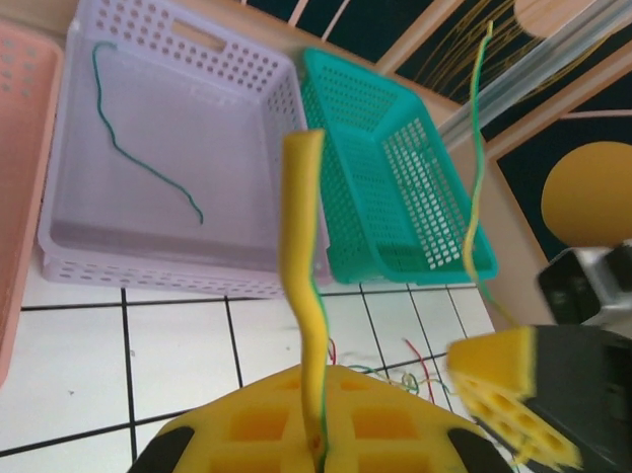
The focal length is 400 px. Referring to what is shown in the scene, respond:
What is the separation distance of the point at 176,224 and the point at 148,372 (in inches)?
5.95

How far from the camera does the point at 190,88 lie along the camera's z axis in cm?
52.0

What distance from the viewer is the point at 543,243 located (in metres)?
0.698

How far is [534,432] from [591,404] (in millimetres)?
27

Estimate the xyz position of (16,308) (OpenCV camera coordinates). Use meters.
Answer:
(-0.179, 0.043, 0.236)

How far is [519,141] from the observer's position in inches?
29.12

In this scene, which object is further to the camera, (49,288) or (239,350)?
(239,350)

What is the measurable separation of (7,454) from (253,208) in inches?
12.46

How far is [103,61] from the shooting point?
45.7 cm

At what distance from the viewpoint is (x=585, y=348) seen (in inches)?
6.92

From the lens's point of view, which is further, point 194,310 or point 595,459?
point 194,310

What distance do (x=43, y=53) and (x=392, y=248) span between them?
480mm

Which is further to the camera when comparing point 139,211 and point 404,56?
point 404,56

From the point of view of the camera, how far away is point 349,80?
0.613 meters

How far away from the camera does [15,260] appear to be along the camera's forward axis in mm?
280

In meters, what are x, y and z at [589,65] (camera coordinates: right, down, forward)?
(0.451, -0.282, 0.656)

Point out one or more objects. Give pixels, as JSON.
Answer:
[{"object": "yellow cable", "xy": [304, 246]}]

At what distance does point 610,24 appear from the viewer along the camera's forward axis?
0.627 meters
